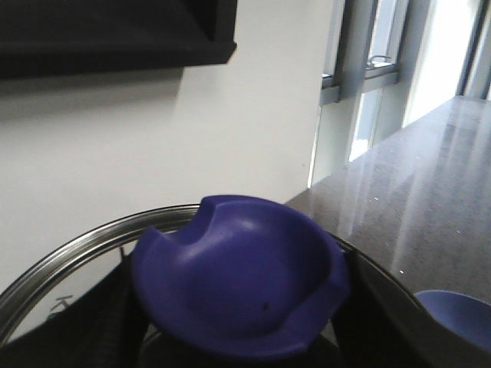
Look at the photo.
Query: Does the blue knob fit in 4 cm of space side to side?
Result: Nope
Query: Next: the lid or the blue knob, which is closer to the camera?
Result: The blue knob is in front.
